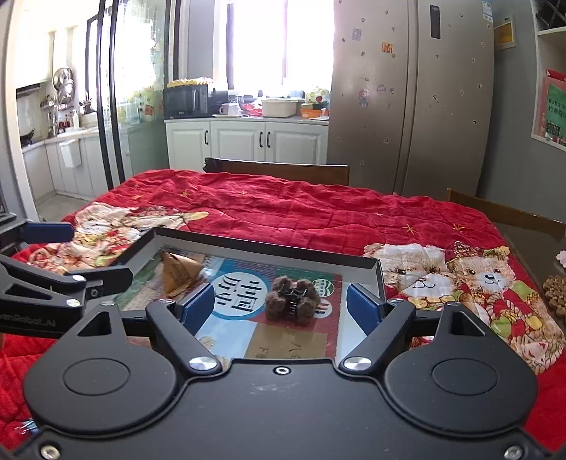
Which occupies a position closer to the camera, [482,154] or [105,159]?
[482,154]

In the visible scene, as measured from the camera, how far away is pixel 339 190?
58.5 cm

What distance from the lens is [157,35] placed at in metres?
1.70

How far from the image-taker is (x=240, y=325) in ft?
0.84

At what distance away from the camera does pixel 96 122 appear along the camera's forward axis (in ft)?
8.28

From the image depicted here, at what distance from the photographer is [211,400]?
0.04 meters

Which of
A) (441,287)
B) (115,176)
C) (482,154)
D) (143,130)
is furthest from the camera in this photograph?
(143,130)

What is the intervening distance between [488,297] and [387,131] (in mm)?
1147

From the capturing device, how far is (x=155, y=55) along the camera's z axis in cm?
176.4

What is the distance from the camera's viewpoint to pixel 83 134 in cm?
203.5

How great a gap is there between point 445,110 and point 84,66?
13.662 feet

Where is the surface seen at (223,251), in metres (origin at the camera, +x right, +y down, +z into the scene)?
(-0.079, 0.038, 0.348)

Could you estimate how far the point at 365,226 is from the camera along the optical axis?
45.2cm

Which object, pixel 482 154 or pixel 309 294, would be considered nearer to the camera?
pixel 309 294

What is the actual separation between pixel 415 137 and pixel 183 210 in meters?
1.21

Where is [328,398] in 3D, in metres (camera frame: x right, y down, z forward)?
(0.010, 0.036, 0.045)

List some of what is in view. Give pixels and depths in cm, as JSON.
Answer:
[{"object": "red blanket", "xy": [283, 209], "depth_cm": 50.1}, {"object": "book", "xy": [233, 289], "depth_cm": 30.1}]

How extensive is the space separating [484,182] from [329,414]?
165.8cm
